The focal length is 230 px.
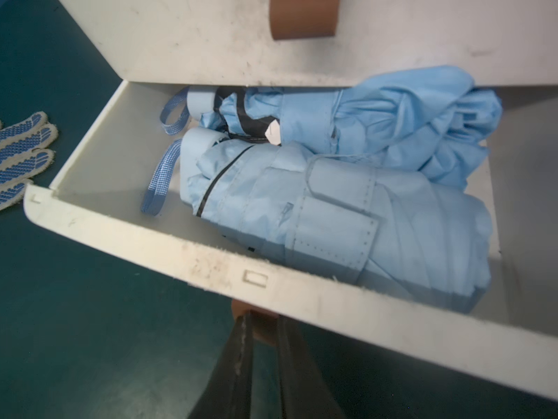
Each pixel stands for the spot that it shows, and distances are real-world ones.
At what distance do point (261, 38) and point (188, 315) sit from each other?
0.516ft

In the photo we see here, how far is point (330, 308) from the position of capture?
0.079 meters

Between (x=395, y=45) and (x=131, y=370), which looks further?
(x=131, y=370)

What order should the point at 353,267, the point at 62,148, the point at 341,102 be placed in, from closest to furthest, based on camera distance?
the point at 353,267 → the point at 341,102 → the point at 62,148

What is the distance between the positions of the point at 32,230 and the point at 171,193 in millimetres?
140

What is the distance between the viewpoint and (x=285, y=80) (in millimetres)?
121

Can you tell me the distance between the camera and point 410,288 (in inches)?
3.54

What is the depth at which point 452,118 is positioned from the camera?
0.359 feet

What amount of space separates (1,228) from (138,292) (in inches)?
6.43

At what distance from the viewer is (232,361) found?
7.0 centimetres

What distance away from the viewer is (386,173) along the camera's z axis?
0.107m

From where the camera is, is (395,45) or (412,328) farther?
(395,45)

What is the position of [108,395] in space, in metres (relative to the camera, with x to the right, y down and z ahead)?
(-0.107, 0.108, 0.140)

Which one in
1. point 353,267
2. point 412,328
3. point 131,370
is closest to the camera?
point 412,328

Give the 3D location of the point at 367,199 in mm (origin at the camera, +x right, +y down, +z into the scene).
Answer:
(35, -4, 100)

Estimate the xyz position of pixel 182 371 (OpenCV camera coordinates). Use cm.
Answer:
(-6.0, 9.3, 14.3)

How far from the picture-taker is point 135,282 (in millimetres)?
166

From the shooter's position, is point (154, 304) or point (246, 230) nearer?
point (246, 230)

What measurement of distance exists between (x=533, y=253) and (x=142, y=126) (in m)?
0.232

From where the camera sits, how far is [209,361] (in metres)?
0.145

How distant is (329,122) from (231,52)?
5.9cm

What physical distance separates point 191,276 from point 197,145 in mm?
77

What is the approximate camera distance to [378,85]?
10.9 cm
